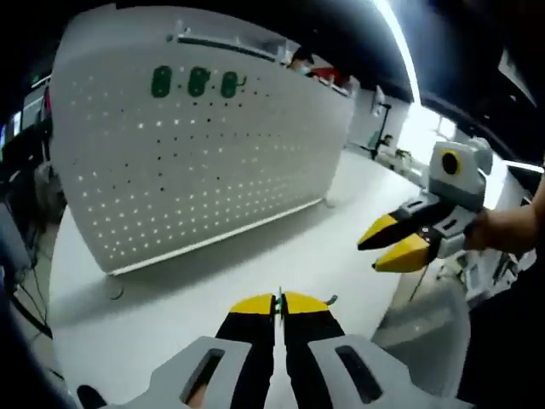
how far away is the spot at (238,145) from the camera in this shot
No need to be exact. 30 centimetres
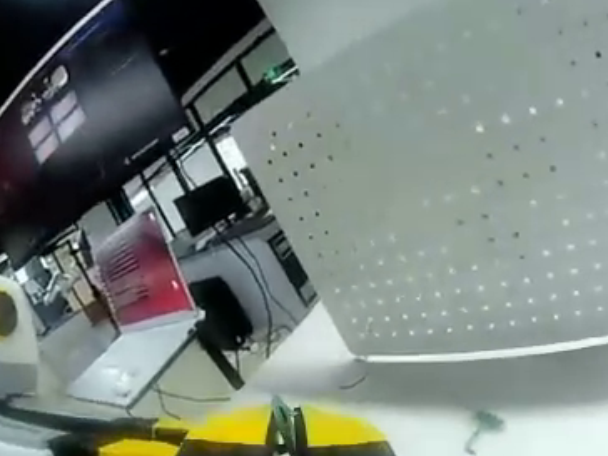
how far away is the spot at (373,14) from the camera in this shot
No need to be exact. 236 centimetres
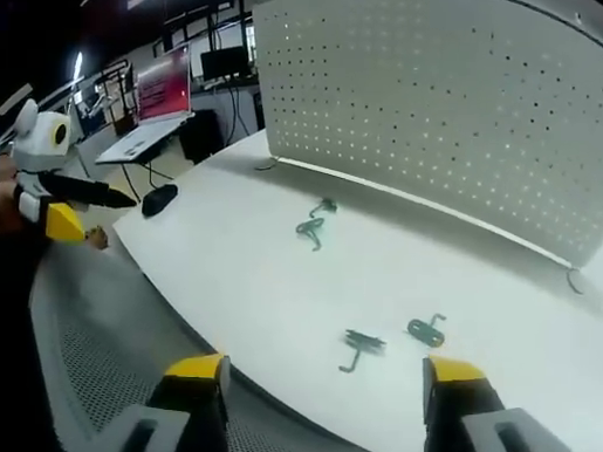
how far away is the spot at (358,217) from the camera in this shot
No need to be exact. 39 centimetres
